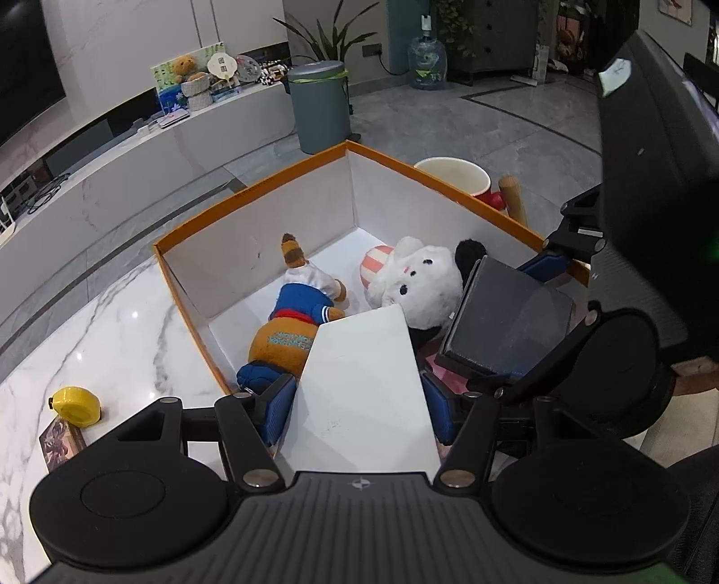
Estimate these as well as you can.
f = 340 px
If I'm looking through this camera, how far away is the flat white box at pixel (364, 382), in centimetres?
13.5 centimetres
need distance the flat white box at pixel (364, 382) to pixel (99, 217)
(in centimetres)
161.6 centimetres
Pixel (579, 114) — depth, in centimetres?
182.3 centimetres
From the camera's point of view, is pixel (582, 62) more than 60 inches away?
yes
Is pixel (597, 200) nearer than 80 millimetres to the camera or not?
no
